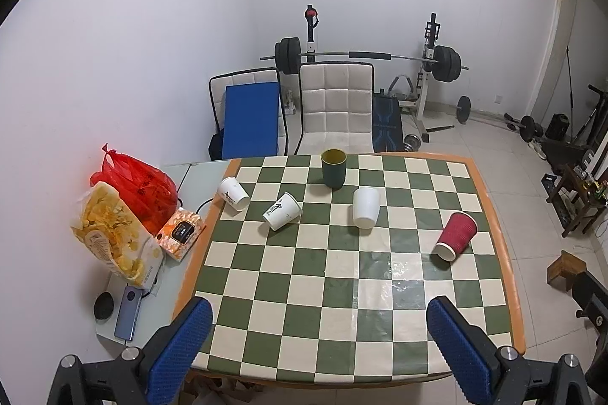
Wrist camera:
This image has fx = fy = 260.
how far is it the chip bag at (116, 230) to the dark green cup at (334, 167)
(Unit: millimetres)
590
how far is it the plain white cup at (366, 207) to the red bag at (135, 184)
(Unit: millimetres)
650
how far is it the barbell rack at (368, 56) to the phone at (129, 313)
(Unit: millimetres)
2150
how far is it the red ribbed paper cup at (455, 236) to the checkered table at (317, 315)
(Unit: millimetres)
381
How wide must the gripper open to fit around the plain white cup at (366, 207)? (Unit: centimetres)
7.2
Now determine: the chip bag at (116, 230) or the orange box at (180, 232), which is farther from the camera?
orange box
